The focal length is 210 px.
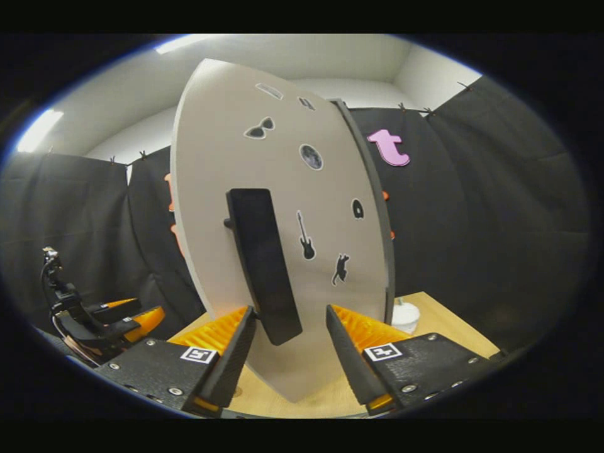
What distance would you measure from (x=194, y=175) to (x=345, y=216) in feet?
0.73

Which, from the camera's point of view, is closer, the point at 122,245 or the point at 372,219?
the point at 372,219

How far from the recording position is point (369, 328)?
3.88 inches

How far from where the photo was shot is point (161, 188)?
3.303 feet

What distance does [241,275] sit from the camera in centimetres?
15.4

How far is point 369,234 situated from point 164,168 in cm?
126.9

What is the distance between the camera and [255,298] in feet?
0.50

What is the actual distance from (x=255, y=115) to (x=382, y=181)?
93.0 centimetres

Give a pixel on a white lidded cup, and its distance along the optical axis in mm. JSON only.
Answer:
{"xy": [404, 314], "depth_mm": 562}

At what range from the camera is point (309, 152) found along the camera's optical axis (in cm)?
26.2

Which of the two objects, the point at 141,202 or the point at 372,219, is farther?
the point at 141,202

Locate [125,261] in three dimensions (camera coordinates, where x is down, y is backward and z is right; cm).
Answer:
(25.5, -91.5, -115.7)

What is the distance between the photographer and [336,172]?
30.6 centimetres

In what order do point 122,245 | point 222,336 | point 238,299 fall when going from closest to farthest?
1. point 222,336
2. point 238,299
3. point 122,245

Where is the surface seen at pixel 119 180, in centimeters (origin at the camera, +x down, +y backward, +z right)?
(-38.5, -91.6, -125.8)

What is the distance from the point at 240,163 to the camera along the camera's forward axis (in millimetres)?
173

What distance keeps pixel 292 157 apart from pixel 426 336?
0.781 feet

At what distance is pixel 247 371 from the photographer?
1.806ft
